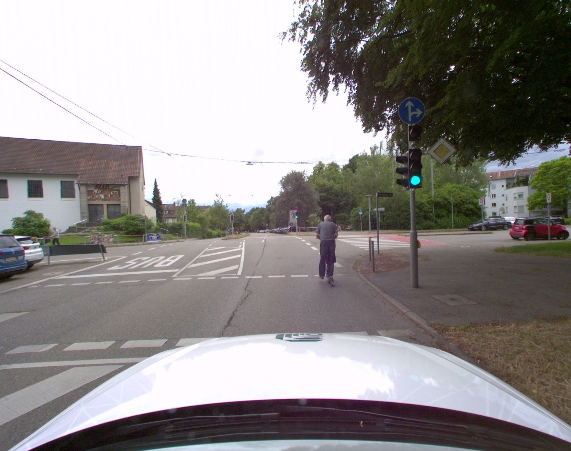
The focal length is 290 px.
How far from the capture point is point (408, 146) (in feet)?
21.3

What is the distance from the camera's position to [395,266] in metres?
9.48

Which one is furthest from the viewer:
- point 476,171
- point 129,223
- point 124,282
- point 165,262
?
point 476,171

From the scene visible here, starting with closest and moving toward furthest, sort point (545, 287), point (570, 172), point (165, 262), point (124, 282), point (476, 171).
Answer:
point (545, 287)
point (124, 282)
point (165, 262)
point (476, 171)
point (570, 172)

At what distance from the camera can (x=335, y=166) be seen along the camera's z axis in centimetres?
7421

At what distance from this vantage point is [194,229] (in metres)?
50.7

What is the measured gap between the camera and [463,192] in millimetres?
36501

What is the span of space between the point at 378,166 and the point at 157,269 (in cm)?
3730

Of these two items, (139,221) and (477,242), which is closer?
(477,242)

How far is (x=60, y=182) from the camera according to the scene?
38.1 meters

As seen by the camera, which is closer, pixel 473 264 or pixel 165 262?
pixel 473 264

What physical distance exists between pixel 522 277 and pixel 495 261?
2.95 metres

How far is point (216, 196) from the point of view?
5788 cm

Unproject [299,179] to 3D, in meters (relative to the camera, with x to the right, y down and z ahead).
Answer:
(2.29, -7.28, 46.12)

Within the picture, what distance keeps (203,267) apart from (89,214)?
3524 cm

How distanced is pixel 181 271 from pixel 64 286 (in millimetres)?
3166

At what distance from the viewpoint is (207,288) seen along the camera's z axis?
709 centimetres

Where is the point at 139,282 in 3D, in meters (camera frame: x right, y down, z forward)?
(-4.19, 1.61, 8.45)

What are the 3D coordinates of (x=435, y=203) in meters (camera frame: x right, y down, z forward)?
(19.42, -2.74, 36.43)

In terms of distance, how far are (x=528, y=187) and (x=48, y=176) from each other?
8110 centimetres

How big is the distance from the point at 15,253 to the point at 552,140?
18.9 metres

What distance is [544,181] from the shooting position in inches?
1849
